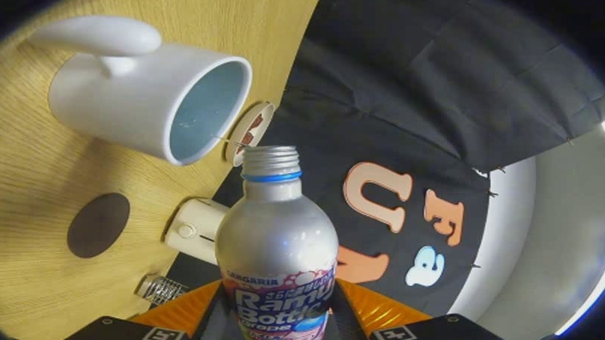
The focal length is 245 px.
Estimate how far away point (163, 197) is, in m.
0.35
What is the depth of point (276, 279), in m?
0.10
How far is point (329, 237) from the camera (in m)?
0.12
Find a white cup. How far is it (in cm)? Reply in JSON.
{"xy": [148, 98], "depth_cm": 7.9}
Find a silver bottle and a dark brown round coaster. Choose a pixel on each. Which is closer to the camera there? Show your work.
Silver bottle: pixel (276, 247), depth: about 10.2 cm
Dark brown round coaster: pixel (99, 226), depth: about 20.5 cm
Compare the depths: 10.2 < 20.5
Closer: silver bottle
